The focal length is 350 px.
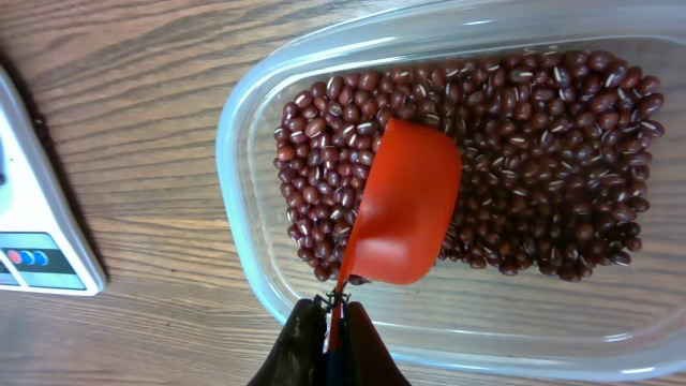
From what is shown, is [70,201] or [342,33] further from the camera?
[70,201]

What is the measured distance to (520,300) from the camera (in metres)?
0.189

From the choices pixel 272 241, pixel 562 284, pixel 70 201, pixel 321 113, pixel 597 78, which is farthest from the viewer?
pixel 70 201

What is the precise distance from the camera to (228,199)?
20.7 cm

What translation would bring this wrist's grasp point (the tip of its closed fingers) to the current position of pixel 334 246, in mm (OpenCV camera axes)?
(-2, -9, 68)

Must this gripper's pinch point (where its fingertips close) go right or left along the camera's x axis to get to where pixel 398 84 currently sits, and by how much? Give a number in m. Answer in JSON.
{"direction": "right", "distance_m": 0.024}

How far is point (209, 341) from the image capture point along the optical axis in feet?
0.890

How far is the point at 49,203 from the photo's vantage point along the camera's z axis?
23.2cm

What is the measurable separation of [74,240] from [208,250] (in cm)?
10.1

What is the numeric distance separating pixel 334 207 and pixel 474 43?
0.091 meters

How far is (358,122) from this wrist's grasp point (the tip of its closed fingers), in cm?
8.3

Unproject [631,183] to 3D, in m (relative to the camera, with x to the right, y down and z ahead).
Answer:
(0.105, -0.003, 0.124)

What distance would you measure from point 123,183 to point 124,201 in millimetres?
13

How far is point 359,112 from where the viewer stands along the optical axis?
5.78 inches

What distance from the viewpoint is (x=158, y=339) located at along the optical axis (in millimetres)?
288

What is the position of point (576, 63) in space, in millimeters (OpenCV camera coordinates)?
(81, -44, 118)

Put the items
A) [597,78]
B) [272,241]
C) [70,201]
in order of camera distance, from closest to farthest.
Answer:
[597,78] → [272,241] → [70,201]

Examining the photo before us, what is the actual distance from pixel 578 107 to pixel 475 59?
0.133ft

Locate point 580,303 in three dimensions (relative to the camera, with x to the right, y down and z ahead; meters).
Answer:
(0.126, 0.059, 0.181)

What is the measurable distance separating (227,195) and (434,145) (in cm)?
13.0

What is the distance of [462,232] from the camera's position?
0.154m

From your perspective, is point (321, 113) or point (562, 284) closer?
point (321, 113)

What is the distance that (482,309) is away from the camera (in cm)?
19.7

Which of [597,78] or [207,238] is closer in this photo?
[597,78]

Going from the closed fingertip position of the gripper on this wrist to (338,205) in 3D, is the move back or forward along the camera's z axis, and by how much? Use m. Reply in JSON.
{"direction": "forward", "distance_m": 0.062}

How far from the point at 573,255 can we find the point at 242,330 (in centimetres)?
21.8

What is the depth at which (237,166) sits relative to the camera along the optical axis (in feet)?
0.645
